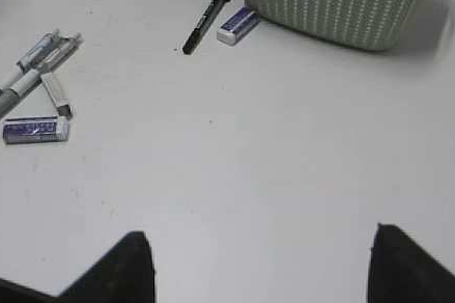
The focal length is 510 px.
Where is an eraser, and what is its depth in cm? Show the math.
Position in the image: (40, 129)
Endpoints: (35, 118), (36, 143)
Apparent size = √((36 − 35)² + (143 − 118)²) = 25 px
Physical size ≈ 2.1 cm
Distance = focal length × physical size ÷ apparent size = 510 × 2.1 ÷ 25 = 42.8 cm
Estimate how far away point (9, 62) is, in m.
0.483
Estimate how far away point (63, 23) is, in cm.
52.1
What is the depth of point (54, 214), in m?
0.385
